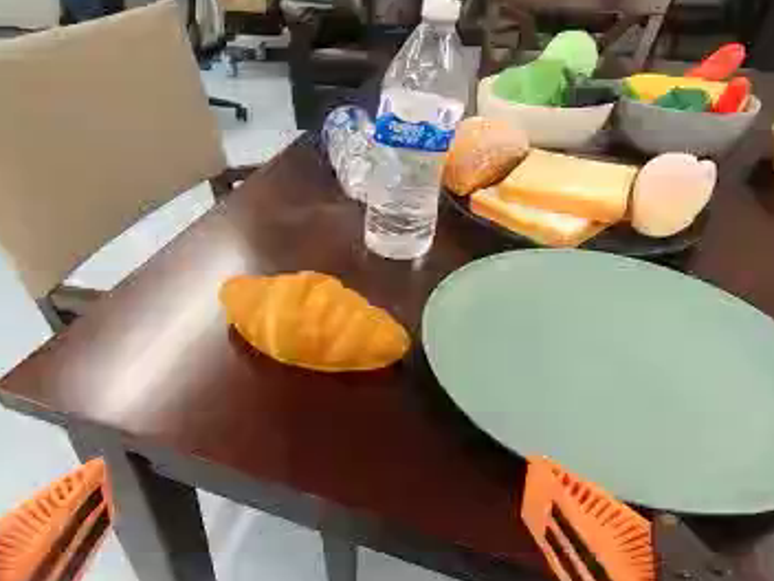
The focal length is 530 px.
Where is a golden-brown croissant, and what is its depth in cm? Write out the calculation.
Pixel: (315, 322)
Endpoints: (227, 322), (399, 322)
Apparent size = 399 − 227 = 172 px
True size ≈ 12.4 cm
Depth = focal length × true size / apparent size = 530 × 12.4 / 172 = 38.2 cm
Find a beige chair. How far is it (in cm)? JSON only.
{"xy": [67, 146], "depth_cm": 73.6}
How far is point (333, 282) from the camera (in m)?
0.366
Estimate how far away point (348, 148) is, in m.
0.557
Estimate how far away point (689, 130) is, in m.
0.613
